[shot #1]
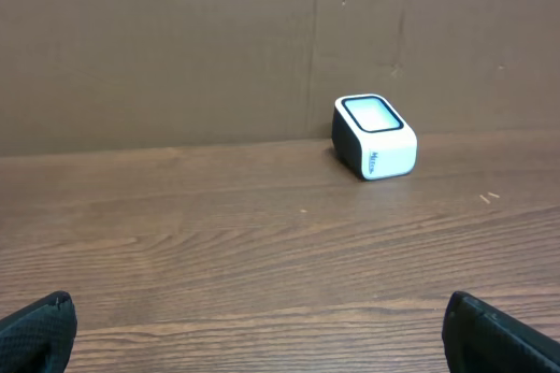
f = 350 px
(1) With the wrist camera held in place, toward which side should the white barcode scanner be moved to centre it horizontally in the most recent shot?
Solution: left
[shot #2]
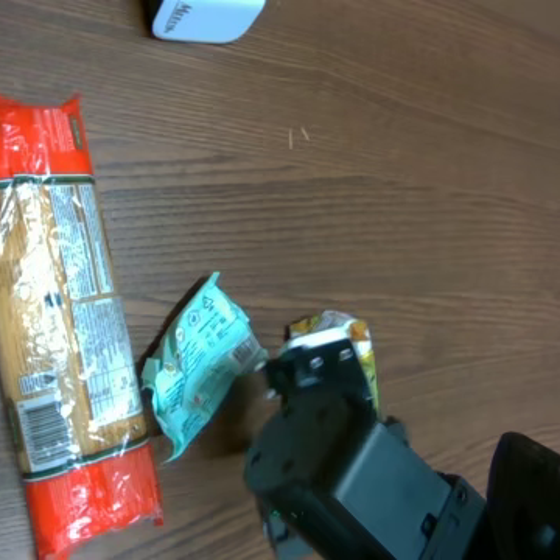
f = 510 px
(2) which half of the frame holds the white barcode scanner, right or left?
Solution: left
